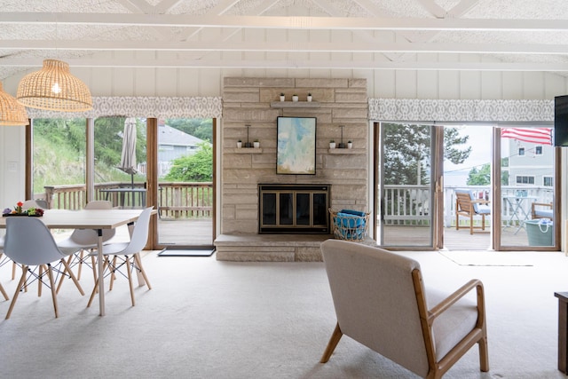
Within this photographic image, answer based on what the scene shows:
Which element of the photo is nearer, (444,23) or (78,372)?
(78,372)

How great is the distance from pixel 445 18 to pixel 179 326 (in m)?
3.54

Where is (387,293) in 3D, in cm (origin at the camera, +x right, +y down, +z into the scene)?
(51, 51, 191)

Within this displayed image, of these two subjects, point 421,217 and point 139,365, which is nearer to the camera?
point 139,365

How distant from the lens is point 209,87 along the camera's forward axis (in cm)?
564

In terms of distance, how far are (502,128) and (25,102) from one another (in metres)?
6.00

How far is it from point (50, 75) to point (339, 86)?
3.65 m

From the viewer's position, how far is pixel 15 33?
15.3 feet

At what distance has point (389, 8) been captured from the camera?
16.7 feet

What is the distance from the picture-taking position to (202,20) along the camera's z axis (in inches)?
142

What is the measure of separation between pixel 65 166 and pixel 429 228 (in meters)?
5.47

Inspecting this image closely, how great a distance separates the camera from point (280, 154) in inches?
217

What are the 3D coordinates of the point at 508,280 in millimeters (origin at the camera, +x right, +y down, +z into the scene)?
(2391, 966, 4160)

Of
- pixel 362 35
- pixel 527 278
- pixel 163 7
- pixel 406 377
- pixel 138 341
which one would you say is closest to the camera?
pixel 406 377

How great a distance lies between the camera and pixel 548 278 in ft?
14.0

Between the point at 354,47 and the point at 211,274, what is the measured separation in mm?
2993

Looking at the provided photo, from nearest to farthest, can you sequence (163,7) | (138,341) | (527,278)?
(138,341) → (163,7) → (527,278)

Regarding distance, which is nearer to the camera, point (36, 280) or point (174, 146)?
point (36, 280)

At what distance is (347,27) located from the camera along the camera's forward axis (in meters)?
3.64

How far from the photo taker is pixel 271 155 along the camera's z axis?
557cm

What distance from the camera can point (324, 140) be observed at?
555 centimetres

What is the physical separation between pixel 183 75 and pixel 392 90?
305 cm

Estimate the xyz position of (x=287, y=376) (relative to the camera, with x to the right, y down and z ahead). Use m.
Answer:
(0.02, 1.04, 2.16)
